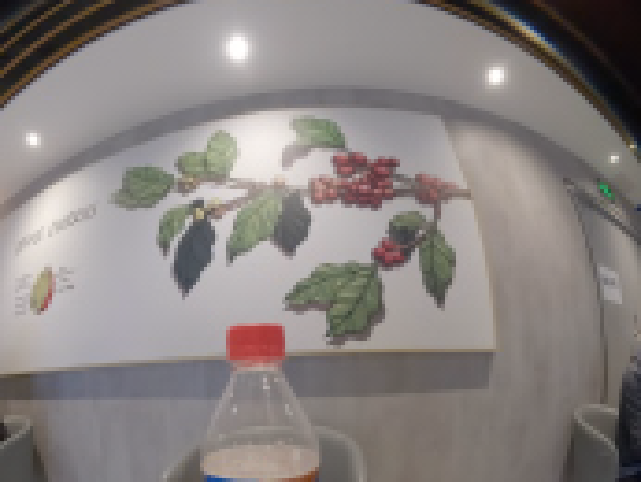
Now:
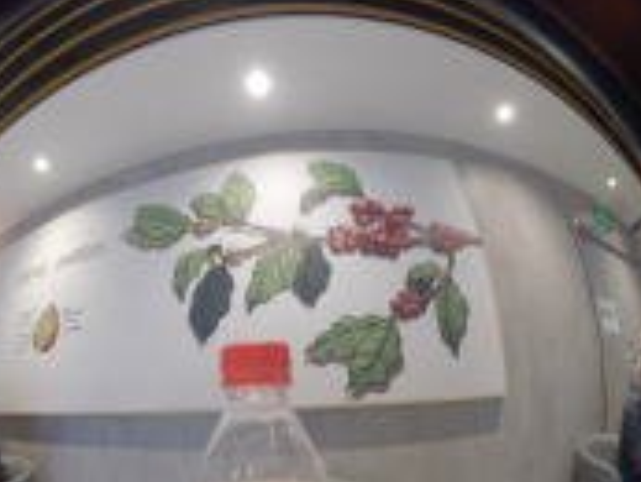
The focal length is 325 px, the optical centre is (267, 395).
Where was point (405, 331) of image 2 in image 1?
[387, 279]
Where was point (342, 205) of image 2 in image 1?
[324, 158]
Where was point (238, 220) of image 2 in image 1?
[221, 176]
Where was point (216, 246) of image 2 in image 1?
[199, 201]
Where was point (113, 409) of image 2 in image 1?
[103, 361]
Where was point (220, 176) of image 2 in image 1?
[204, 135]
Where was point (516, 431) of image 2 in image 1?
[507, 390]
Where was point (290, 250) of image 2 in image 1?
[271, 201]
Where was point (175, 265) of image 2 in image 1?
[161, 221]
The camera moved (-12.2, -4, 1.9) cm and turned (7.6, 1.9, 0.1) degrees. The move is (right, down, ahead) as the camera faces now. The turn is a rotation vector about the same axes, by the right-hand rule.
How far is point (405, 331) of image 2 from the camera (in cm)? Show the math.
In image 1: (387, 279)
Lens distortion: too large to triangulate
Depth ≈ 117.7 cm
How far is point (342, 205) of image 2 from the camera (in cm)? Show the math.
In image 1: (324, 158)
Lens distortion: too large to triangulate
Depth ≈ 120.7 cm
